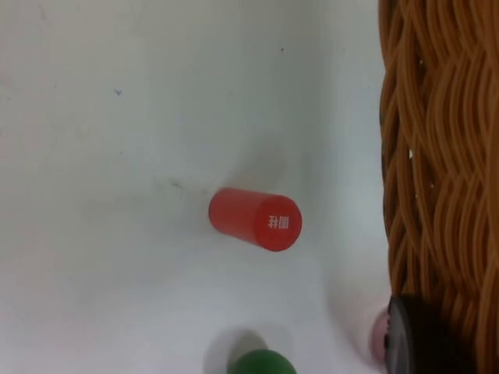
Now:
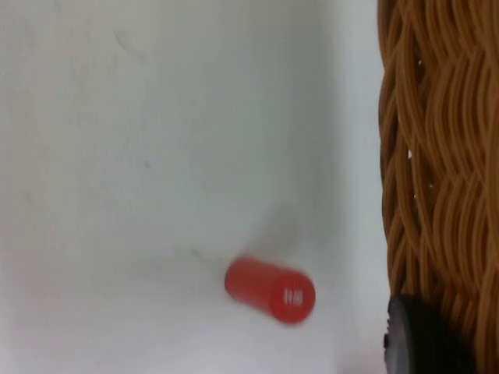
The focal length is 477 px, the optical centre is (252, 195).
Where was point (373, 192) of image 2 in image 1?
[360, 115]
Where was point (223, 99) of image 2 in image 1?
[195, 14]
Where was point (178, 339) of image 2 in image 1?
[162, 273]
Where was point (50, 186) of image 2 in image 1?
[9, 116]
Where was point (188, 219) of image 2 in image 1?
[164, 149]
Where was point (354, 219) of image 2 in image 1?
[341, 144]
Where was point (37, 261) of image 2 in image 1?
[3, 198]
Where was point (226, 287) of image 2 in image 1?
[209, 218]
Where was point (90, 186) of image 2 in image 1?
[53, 115]
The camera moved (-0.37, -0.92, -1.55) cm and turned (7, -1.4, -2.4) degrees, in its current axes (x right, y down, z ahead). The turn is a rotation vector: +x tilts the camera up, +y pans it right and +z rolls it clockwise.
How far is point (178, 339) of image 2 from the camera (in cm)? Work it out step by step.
Match in image 1: (162, 273)
Lens distortion: small
Without the rotation = (162, 273) rotated by (-7, 1.4, 2.4) degrees = (167, 330)
Parallax in x = 167 - 178 = -11 px
Pixels from centre = 167 - 252 = -85 px
Depth = (focal length * move right - pixels from centre * move ahead) / parallax = (477 * (-0.37) - (-85) * (-1.55)) / (-11) = (-176.49 - 131.75) / (-11) = -308.24 / (-11) = 28.0 cm
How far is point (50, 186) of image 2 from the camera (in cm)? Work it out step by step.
Match in image 1: (9, 116)
Lens distortion: small
Without the rotation = (9, 116) rotated by (-7, 1.4, 2.4) degrees = (29, 166)
Parallax in x = 29 - 50 = -21 px
Pixels from centre = 29 - 252 = -223 px
Depth = (focal length * move right - pixels from centre * move ahead) / parallax = (477 * (-0.37) - (-223) * (-1.55)) / (-21) = (-176.49 - 345.65) / (-21) = -522.14 / (-21) = 24.9 cm
